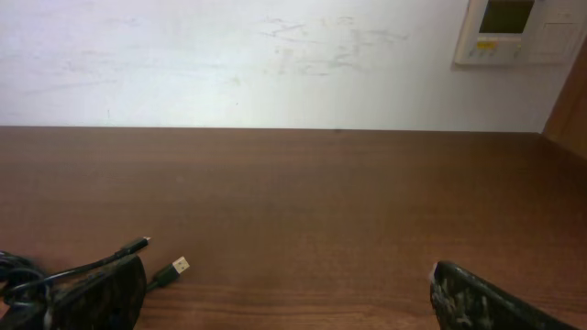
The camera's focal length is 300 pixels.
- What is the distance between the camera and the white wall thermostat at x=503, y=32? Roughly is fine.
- 55 cm
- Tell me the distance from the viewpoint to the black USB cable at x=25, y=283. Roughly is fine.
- 27 cm
